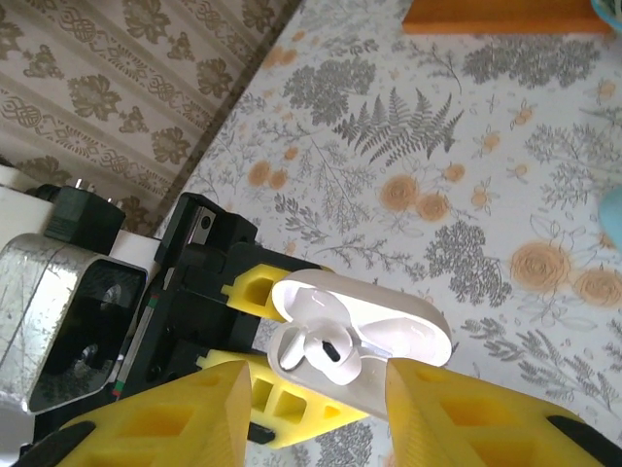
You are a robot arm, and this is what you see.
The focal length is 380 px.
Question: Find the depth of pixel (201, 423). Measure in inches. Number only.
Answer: 2.5

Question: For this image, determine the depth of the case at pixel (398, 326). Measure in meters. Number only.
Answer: 0.118

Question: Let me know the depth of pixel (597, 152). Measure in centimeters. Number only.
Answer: 30.4

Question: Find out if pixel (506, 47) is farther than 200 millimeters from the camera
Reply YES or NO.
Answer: YES.

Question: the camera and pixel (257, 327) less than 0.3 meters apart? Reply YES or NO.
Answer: YES.

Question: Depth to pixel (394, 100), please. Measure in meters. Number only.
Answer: 0.441

